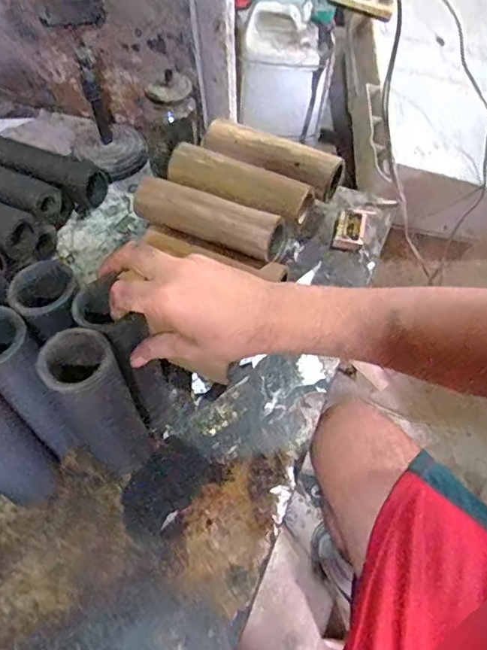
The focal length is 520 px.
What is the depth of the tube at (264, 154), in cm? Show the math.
Opposite edges: (209, 125), (340, 183)
True span ≈ 17.8 cm
Apparent span = √((340 - 209)² + (183 - 125)²) = 143 px
Depth = focal length × true span / apparent span = 520 × 17.8 / 143 = 64.7 cm
